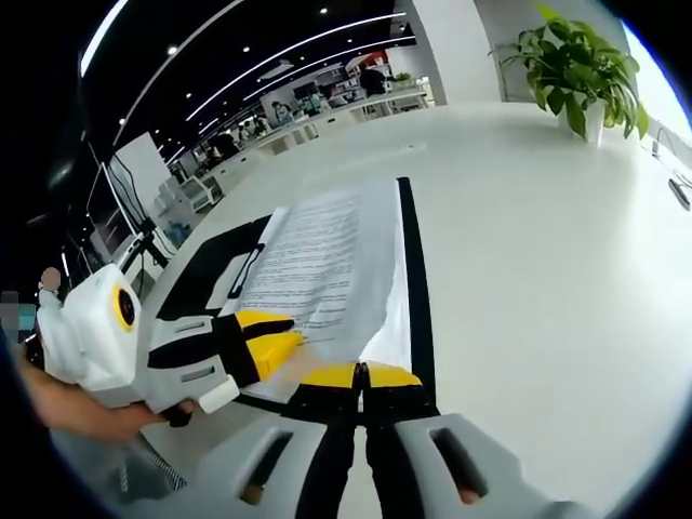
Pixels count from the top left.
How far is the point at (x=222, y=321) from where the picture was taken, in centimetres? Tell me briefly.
The camera is separated from the point at (x=222, y=321) by 16.0 cm.
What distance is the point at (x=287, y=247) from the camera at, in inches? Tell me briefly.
The estimated depth of the point at (x=287, y=247) from the camera is 10.8 in.
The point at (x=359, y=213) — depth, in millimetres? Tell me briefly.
The point at (x=359, y=213) appears at a camera distance of 280 mm.
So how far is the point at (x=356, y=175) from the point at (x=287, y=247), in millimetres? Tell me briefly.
From the point at (x=356, y=175) to the point at (x=287, y=247) it is 209 mm.
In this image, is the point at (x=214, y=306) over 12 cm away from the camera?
yep
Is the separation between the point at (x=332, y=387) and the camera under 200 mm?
yep
